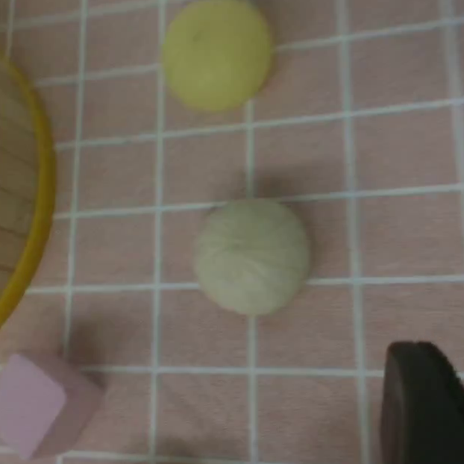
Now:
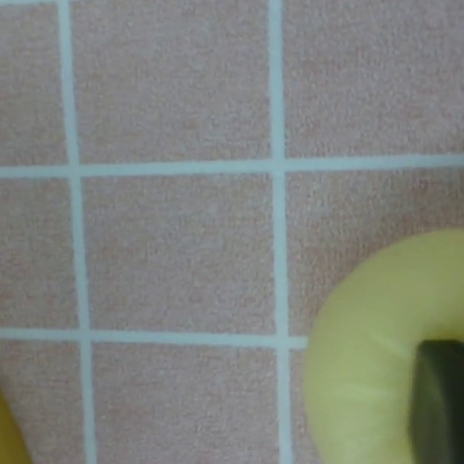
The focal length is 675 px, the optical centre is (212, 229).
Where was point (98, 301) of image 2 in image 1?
[90, 59]
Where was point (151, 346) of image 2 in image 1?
[111, 75]
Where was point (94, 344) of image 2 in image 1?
[86, 78]
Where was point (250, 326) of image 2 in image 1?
[153, 60]
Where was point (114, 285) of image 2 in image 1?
[98, 51]
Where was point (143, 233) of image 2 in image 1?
[112, 27]
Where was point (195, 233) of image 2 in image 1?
[133, 24]
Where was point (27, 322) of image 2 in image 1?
[58, 72]
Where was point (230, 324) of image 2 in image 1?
[145, 60]
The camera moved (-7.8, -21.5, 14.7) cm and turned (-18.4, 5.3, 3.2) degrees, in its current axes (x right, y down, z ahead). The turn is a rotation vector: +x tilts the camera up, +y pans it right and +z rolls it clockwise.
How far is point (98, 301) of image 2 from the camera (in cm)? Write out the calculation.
Match in image 1: (90, 59)
Lens distortion: small
Without the rotation = (90, 59) rotated by (18.4, -5.3, -3.2) degrees = (-18, -199)
Disparity in y = -199 − 301 = -500 px
Pixels from centre = -199 − 229 = -428 px
Depth = (focal length × move down − pixels from centre × move ahead) / disparity = (675 × (-21.5) − (-428) × 14.7) / (-500) = (-14512.5 − (-6291.6)) / (-500) = -8220.9 / (-500) = 16.4 cm
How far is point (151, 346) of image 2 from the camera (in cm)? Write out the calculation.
Match in image 1: (111, 75)
Lens distortion: small
Without the rotation = (111, 75) rotated by (18.4, -5.3, -3.2) degrees = (10, -178)
Disparity in y = -178 − 346 = -524 px
Pixels from centre = -178 − 229 = -407 px
Depth = (focal length × move down − pixels from centre × move ahead) / disparity = (675 × (-21.5) − (-407) × 14.7) / (-524) = (-14512.5 − (-5982.9)) / (-524) = -8529.6 / (-524) = 16.3 cm
